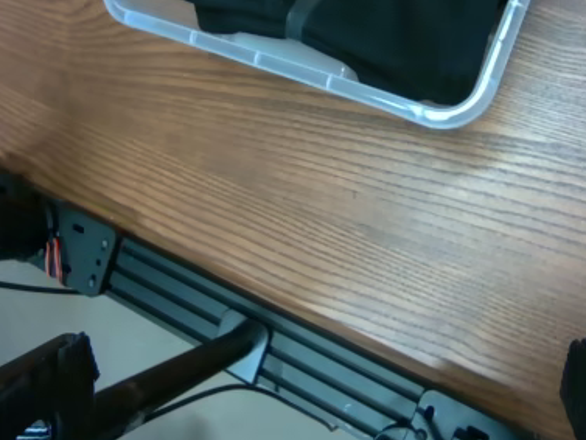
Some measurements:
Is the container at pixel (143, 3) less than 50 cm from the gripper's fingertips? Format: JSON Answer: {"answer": true}
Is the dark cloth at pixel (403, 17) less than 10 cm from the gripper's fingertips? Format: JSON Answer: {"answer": false}
